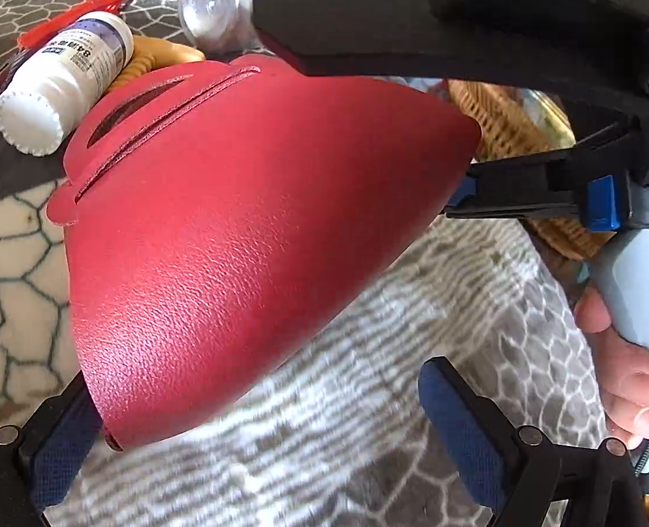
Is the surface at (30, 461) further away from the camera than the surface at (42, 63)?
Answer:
No.
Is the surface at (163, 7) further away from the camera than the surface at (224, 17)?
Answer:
Yes.
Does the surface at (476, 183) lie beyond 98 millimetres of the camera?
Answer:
Yes.
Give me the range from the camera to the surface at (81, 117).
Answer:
~131 millimetres.
